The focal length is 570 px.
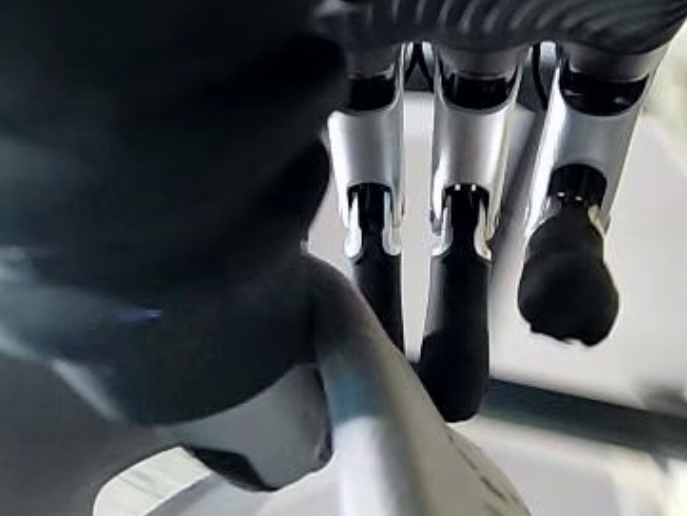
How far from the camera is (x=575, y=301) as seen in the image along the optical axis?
115mm

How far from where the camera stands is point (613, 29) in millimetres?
67

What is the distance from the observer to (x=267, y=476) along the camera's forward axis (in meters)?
0.076

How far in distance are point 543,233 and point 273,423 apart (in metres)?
0.075

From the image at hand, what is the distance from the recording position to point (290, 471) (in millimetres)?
77

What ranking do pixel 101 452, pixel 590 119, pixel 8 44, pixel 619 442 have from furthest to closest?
1. pixel 619 442
2. pixel 590 119
3. pixel 101 452
4. pixel 8 44

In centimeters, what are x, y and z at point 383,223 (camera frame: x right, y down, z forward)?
(1.0, -0.8, 14.1)

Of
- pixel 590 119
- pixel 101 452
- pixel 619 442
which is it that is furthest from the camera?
pixel 619 442

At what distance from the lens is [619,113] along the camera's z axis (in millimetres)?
111

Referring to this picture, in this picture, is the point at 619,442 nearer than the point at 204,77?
No

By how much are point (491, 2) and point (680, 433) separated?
26.6 cm

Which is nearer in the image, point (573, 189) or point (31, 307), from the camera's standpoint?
point (31, 307)

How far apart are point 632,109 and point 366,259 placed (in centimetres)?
6.9

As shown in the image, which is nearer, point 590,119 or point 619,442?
point 590,119

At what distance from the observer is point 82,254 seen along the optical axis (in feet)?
0.158

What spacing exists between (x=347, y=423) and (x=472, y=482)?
0.015 metres

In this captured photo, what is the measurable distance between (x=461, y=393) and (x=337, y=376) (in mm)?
102

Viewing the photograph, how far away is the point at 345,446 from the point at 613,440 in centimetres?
26.0

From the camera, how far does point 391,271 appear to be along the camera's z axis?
144 mm

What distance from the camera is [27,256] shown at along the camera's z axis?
0.155ft

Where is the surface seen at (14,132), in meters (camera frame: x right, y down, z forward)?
(-0.021, -0.008, 0.040)

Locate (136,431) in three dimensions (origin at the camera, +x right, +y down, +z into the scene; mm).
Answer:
(-27, 23, 79)

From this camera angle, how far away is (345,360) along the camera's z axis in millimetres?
65
